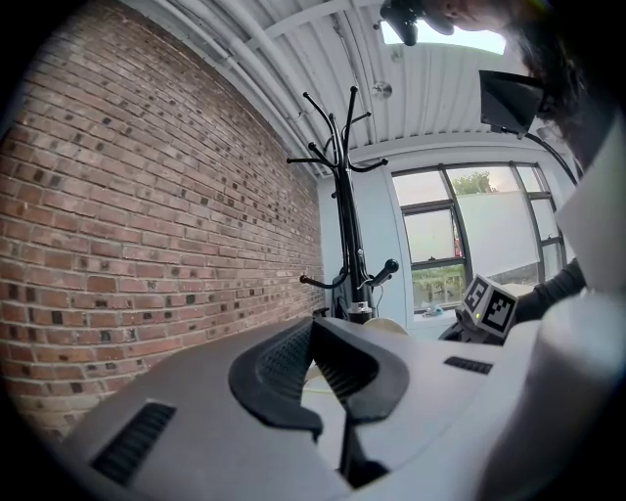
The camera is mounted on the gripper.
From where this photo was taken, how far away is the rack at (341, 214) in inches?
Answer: 14.8 inches.
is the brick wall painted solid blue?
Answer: No, the bricks are bare reddish brown.
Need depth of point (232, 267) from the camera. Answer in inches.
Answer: 29.7 inches.
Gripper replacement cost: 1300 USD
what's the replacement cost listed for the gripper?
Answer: 1300 USD
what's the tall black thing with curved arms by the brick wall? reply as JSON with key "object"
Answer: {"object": "coat rack"}
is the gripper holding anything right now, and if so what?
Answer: nothing, it's empty
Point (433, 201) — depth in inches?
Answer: 70.6 inches.
